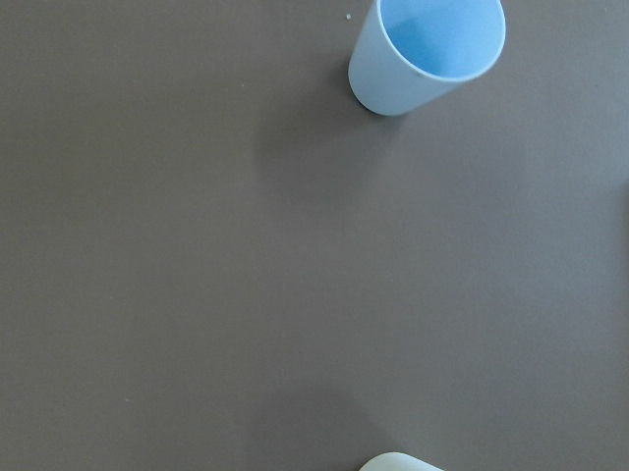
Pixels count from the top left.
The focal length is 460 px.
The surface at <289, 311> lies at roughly 291 mm from the camera.
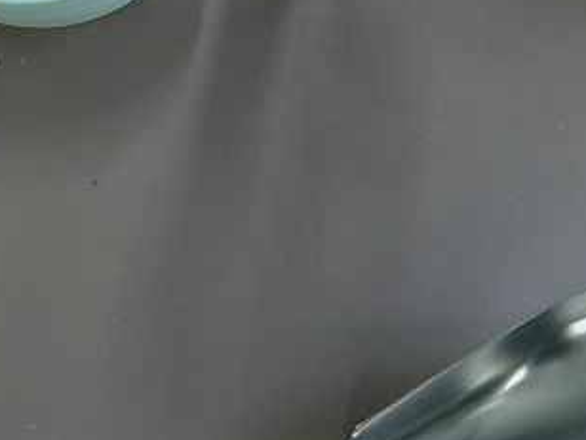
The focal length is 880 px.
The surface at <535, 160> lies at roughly 354 mm from the camera.
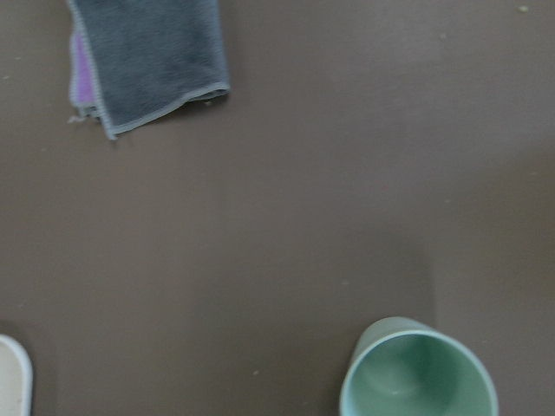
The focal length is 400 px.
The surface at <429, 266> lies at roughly 285 mm from the camera.
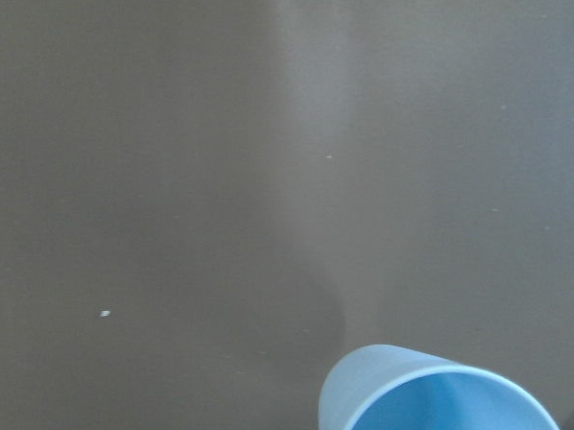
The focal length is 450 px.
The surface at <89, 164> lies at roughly 244 mm from the camera.
